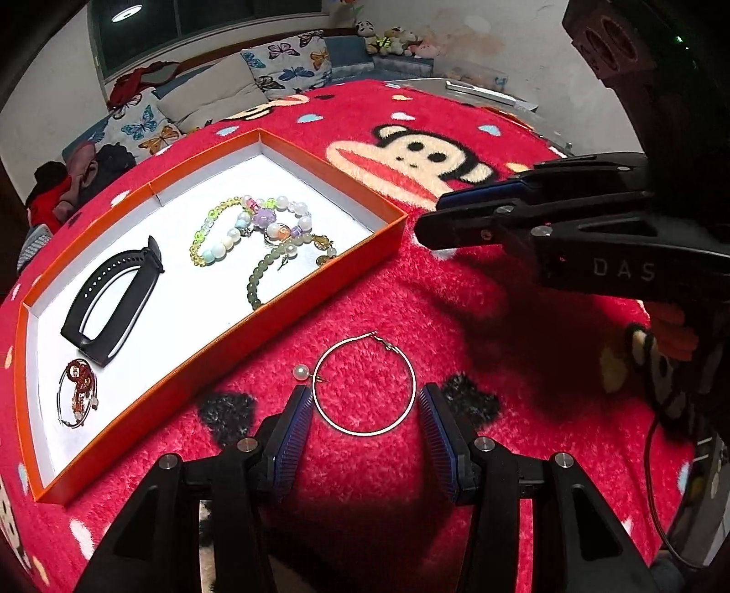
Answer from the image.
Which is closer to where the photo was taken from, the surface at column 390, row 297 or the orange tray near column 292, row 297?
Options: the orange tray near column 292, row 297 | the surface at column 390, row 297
the orange tray near column 292, row 297
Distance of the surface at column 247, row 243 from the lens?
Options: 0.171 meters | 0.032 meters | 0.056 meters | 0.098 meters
0.171 meters
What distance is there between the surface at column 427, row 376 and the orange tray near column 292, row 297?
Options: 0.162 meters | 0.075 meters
0.075 meters
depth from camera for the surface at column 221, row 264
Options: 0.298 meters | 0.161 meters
0.161 meters
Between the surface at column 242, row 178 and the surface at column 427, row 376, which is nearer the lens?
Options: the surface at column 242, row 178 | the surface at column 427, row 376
the surface at column 427, row 376
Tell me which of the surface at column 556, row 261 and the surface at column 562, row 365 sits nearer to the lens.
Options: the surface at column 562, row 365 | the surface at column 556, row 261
the surface at column 556, row 261
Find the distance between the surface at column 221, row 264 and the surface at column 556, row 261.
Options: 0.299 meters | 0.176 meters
0.176 meters
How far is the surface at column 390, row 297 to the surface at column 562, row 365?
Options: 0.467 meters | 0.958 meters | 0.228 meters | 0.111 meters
0.111 meters
